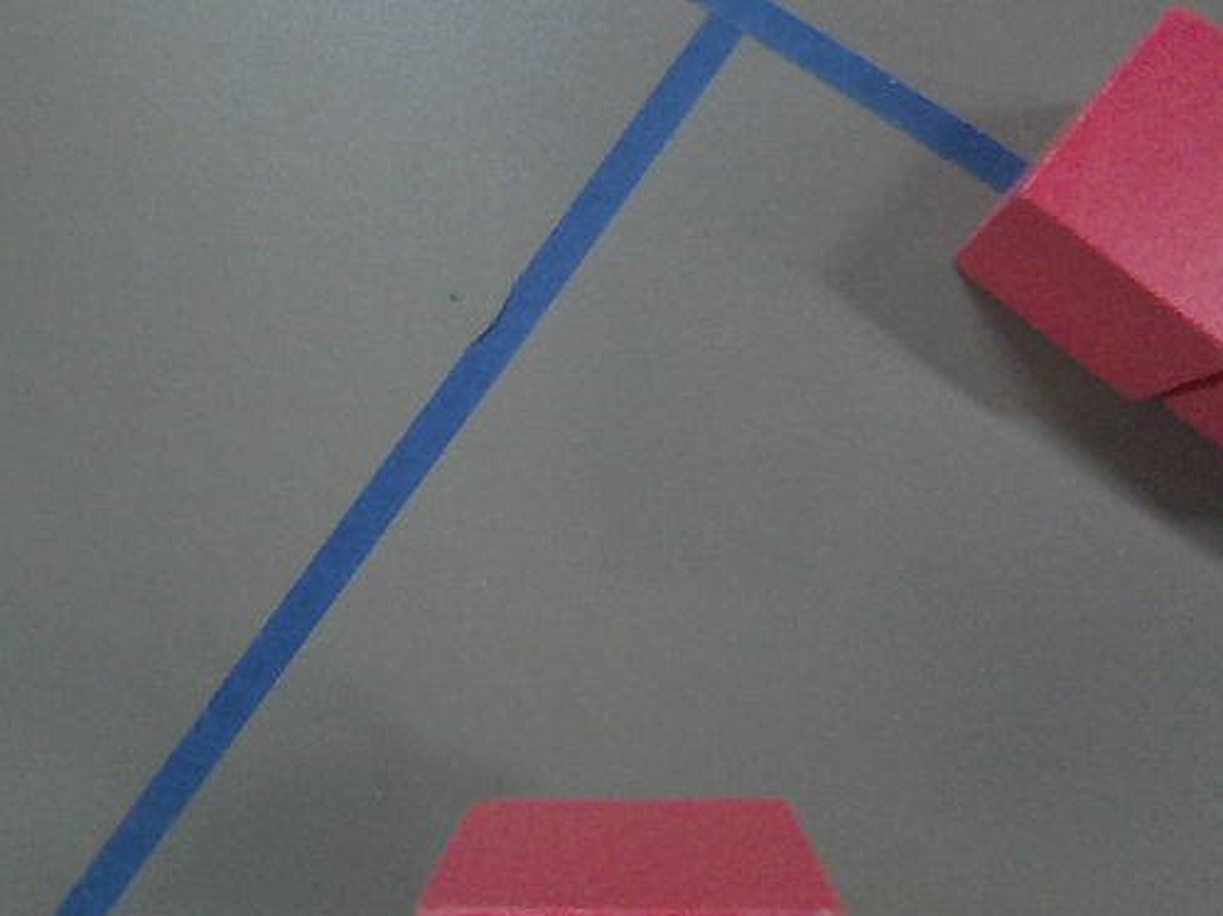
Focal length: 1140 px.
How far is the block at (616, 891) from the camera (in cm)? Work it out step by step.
Physical size ≈ 5.0 cm
Opposite edges: (426, 891), (831, 891)
Size in the image = 831 - 426 = 405 px
Distance from the camera = focal length · physical size / size in the image = 1140 · 5.0 / 405 = 14.1 cm
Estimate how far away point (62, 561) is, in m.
0.274
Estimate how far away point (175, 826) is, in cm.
26.3
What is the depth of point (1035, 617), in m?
0.250
